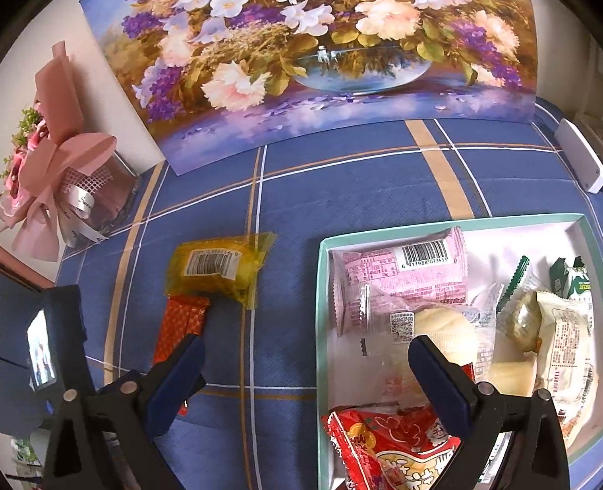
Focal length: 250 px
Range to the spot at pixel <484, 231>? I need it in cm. about 16.6 cm
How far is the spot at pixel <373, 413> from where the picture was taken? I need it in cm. about 10.1 cm
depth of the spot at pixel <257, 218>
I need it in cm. about 25.8 cm
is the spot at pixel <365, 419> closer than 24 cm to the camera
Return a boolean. true
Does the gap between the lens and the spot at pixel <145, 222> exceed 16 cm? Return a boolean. true
